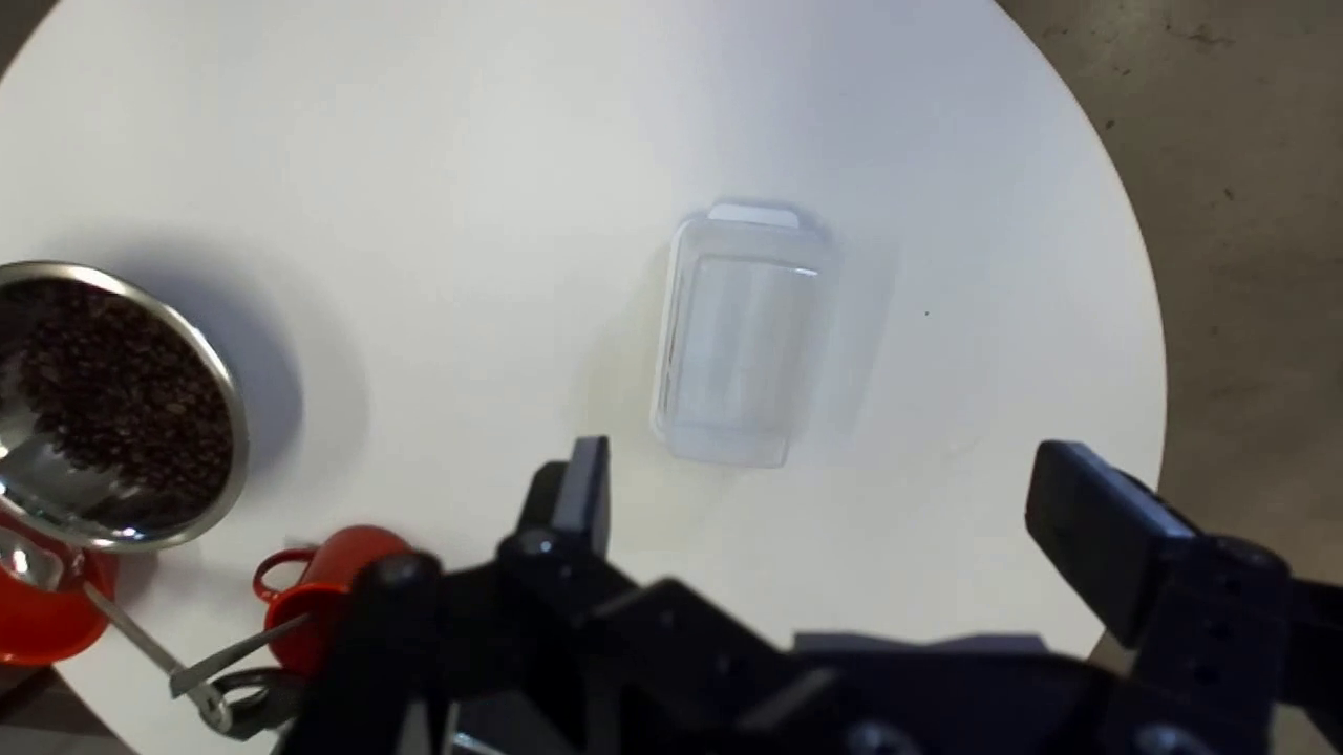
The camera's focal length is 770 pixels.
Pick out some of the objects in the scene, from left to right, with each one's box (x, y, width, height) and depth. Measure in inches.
metal bowl: [0, 261, 249, 292], 21.2 in
red bowl: [0, 515, 118, 151], 22.9 in
metal scoop: [0, 527, 233, 205], 22.8 in
red mug: [253, 525, 158, 151], 21.6 in
clear plastic container: [652, 204, 179, 263], 20.8 in

